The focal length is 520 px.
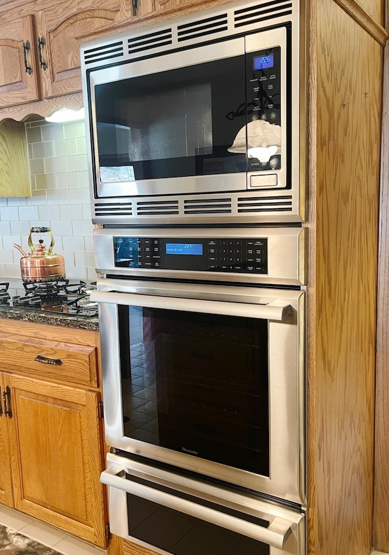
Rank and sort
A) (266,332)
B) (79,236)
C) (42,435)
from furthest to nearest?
(79,236), (42,435), (266,332)

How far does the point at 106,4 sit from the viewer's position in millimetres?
1974

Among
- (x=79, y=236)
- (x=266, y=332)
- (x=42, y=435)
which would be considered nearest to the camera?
(x=266, y=332)

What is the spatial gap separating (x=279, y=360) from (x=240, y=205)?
42 cm

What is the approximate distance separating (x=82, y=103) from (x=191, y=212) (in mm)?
963

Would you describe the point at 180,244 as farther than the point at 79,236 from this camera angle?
No

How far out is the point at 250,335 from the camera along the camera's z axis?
4.60 ft

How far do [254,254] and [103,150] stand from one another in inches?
23.6

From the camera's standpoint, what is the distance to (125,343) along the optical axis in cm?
167

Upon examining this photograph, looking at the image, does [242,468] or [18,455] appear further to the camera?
[18,455]

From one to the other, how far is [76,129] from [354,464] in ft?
6.40

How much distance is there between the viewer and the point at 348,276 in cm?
157

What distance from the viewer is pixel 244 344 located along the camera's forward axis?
1.42 metres

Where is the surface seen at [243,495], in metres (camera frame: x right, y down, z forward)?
(0.14, 0.62, 1.48)

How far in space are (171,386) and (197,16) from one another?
105 centimetres

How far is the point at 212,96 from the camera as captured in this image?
1379 mm

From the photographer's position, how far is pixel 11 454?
83.4 inches

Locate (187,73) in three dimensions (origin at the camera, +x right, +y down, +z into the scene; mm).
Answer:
(-18, -549, 1418)

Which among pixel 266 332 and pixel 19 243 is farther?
pixel 19 243

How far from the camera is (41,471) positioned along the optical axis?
203 centimetres

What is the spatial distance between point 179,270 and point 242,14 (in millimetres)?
687

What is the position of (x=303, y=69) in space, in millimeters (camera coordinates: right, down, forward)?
(256, -490, 1239)

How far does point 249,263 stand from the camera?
1.39m
